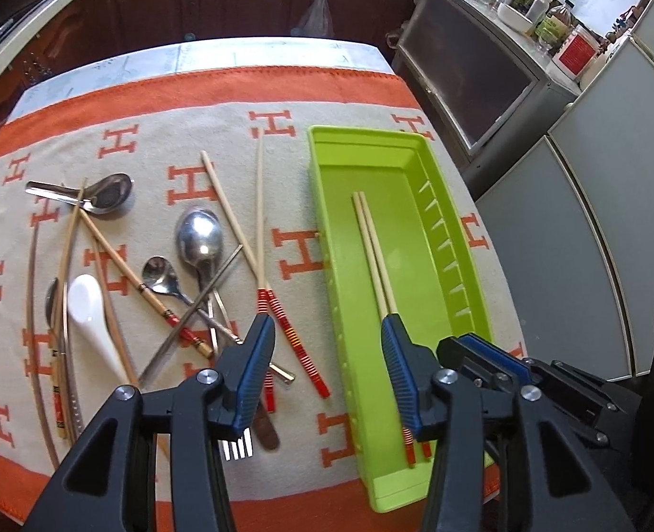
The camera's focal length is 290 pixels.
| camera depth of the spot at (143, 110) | 10.0 inches |
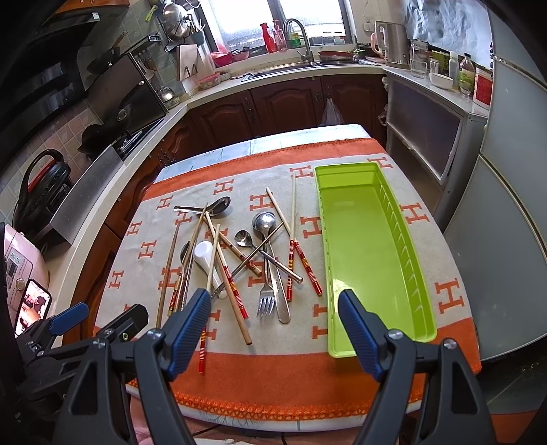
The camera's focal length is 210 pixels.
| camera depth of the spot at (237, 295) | 10.4 inches |
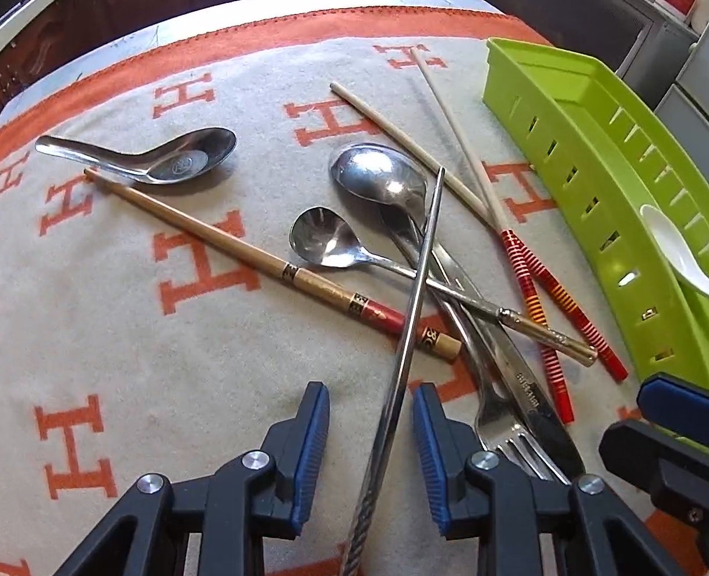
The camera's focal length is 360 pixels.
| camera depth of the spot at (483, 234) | 6.4 inches |
